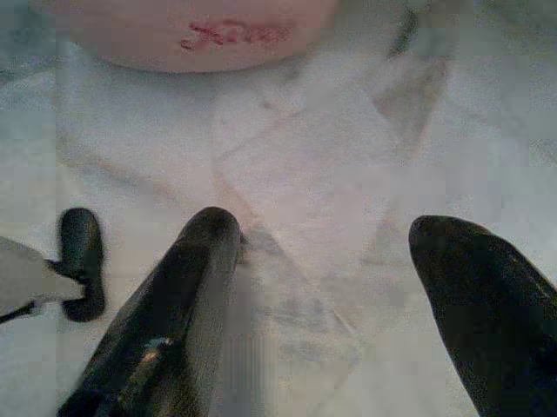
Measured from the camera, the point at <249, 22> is 0.478 meters away.
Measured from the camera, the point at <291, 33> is 0.534 meters away.
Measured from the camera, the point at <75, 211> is 0.594 meters away.
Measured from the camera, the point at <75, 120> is 0.602 meters away.
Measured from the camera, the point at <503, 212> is 0.653 meters away.
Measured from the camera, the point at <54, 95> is 0.600 meters away.
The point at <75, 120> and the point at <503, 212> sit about 0.785 meters from each other.
